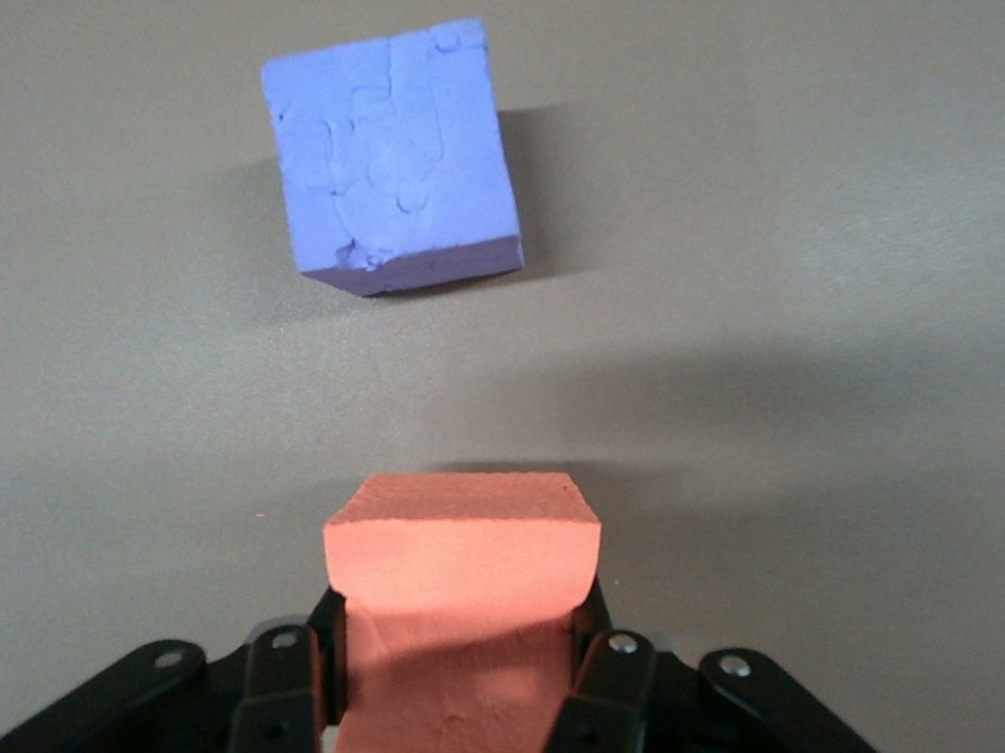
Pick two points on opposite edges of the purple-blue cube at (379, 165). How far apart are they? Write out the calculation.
True size ~ 6.0 cm
Edges: (281, 183), (502, 143)
Apparent size = sqrt((502 - 281)**2 + (183 - 143)**2) = 225 px
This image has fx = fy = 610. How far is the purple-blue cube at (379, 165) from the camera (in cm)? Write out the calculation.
Depth = focal length * true size / apparent size = 610 * 6.0 / 225 = 16.3 cm
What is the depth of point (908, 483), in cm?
21.4
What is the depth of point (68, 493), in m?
0.230
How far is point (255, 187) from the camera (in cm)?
22.3
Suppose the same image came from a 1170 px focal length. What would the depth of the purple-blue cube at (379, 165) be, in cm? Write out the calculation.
Depth = focal length * true size / apparent size = 1170 * 6.0 / 225 = 31.2 cm
